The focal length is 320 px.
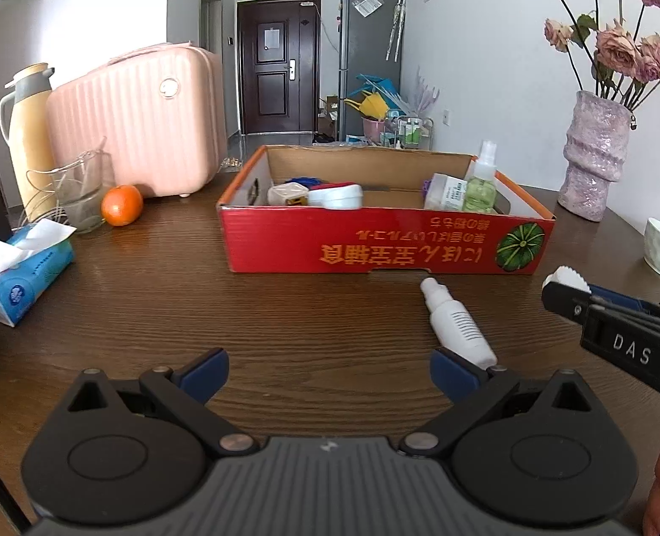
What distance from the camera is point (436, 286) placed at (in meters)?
0.248

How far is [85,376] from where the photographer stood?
0.071 meters

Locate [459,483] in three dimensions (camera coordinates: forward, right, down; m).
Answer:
(0.045, 0.024, 0.040)

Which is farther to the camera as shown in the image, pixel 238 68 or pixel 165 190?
pixel 238 68

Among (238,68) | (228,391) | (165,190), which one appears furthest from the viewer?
(238,68)

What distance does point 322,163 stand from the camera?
0.448 meters

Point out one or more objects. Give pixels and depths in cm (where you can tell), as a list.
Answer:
- purple vase [597,155]
- yellow thermos [29,134]
- tissue pack [27,274]
- pink suitcase [137,122]: 35.7 cm
- green spray bottle [482,185]: 27.6 cm
- red cardboard box [374,244]: 27.2 cm

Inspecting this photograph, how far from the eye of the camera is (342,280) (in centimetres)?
28.6

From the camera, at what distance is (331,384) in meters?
0.196

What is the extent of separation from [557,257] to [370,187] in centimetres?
29.1

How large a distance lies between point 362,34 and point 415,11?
23.04 inches

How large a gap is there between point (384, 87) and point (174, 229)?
2346 mm

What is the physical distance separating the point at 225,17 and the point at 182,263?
426.5 cm

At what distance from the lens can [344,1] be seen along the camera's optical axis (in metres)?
2.041

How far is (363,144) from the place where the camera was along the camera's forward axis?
2.521m

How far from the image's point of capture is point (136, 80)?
0.319 m

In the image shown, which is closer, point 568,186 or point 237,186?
point 237,186

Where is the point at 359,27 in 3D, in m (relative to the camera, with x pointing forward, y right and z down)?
(2.199, 0.260, -2.124)
